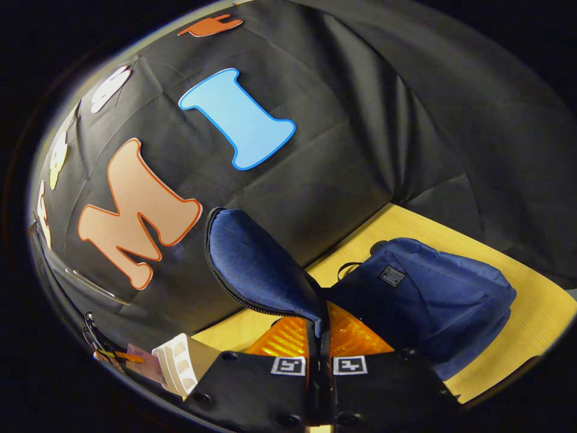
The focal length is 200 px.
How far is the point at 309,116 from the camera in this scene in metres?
0.353

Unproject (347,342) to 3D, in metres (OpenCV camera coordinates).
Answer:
(0.027, 0.074, 0.076)

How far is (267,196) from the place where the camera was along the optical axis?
39.3 cm

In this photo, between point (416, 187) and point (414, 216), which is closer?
point (414, 216)

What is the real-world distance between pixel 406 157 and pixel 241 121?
0.408 metres

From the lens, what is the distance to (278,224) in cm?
42.1

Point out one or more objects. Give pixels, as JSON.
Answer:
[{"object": "schoolbag", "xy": [425, 300]}]

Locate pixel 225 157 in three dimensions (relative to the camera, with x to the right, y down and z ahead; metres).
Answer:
(-0.130, -0.131, 0.354)

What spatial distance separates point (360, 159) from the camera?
40.2 centimetres

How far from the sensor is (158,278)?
408 millimetres

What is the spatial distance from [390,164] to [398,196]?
0.364ft

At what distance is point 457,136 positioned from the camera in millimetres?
312

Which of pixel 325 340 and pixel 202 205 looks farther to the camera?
pixel 202 205

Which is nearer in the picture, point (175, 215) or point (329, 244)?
point (175, 215)

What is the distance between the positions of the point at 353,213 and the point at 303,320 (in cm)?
39.9

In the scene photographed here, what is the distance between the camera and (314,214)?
1.414 ft

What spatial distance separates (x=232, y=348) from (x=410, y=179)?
76.2 centimetres

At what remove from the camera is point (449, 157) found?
0.372m
